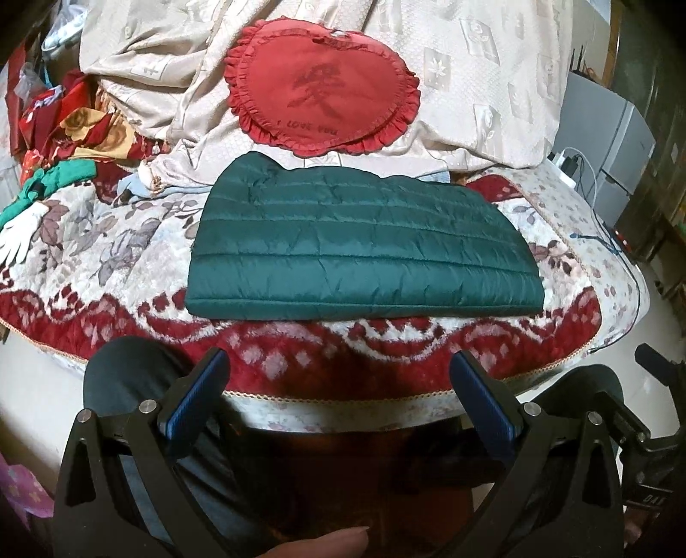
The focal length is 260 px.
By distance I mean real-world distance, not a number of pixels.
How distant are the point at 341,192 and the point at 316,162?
0.240 meters

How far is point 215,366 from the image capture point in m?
0.089

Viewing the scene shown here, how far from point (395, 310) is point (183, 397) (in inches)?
9.01

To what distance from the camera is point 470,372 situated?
0.088 meters

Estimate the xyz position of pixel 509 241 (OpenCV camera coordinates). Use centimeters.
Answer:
(24.5, -5.8, 32.2)

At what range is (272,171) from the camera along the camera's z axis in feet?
1.219

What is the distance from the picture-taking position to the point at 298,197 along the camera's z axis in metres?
0.323

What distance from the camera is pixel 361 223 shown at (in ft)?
0.979

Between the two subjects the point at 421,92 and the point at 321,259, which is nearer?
the point at 321,259

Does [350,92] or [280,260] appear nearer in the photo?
[280,260]

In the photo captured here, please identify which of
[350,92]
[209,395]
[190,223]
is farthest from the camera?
[350,92]

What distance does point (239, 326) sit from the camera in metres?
0.259

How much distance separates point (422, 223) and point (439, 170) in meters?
0.318

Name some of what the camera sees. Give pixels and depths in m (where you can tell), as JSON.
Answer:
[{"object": "floral blanket", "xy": [107, 241]}, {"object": "red heart cushion", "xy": [322, 95], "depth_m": 0.466}]

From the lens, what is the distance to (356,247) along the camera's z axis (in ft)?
0.886

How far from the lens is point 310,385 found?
9.29 inches

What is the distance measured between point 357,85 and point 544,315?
1.875ft

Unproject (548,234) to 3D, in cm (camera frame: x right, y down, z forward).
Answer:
(43.3, -9.8, 41.7)
